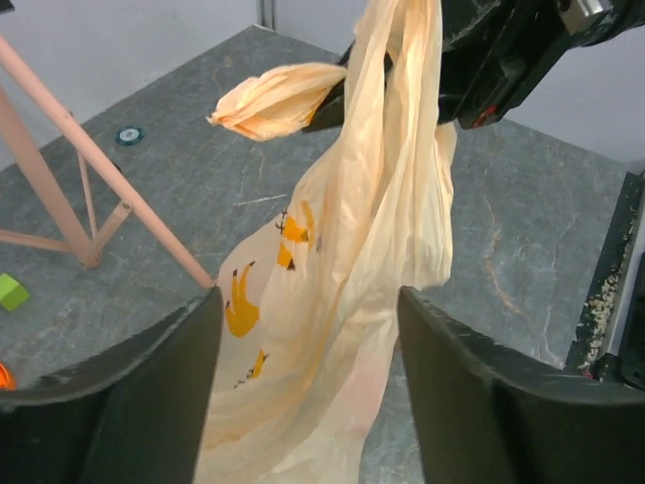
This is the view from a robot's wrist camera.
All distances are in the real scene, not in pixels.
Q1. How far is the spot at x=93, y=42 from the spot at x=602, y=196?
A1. 0.735 meters

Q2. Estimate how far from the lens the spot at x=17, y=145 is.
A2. 0.333 meters

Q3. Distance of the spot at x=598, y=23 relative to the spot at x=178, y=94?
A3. 0.655 meters

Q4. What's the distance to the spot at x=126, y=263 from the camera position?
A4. 0.486 meters

